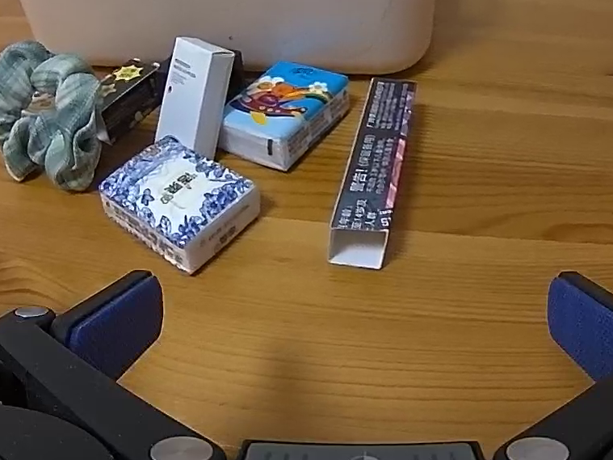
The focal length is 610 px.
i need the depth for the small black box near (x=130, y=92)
Approximately 331 mm.
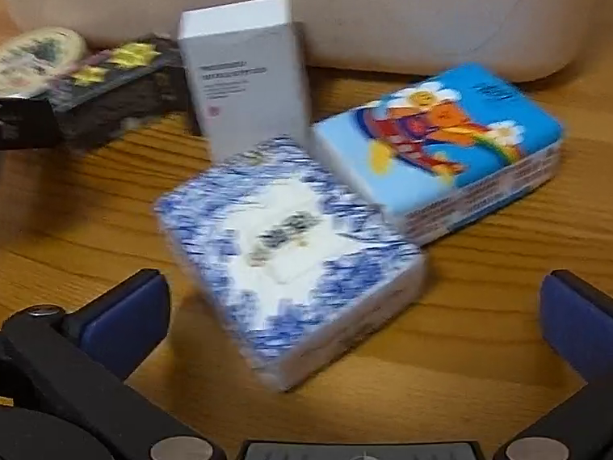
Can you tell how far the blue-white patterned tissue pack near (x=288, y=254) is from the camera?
Approximately 150 mm.
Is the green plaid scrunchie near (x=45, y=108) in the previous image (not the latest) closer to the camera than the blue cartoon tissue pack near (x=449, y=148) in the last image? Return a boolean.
False
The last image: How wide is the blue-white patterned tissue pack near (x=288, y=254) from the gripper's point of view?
Approximately 50 mm.
